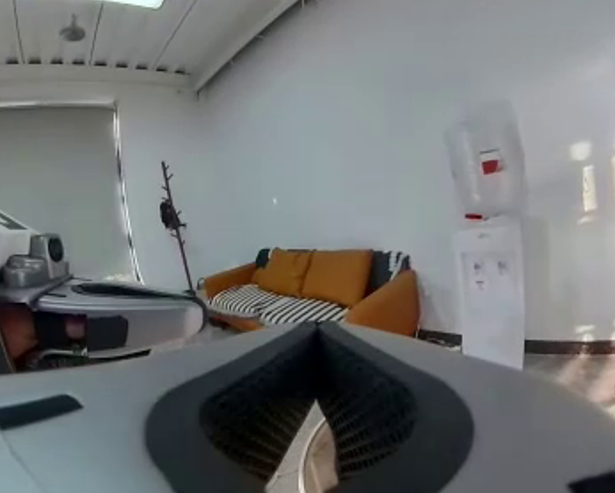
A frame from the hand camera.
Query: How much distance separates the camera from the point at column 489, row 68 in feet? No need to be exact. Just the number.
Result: 3
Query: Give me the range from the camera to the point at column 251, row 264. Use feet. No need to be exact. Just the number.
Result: 9
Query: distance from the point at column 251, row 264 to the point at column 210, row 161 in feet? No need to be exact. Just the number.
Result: 5
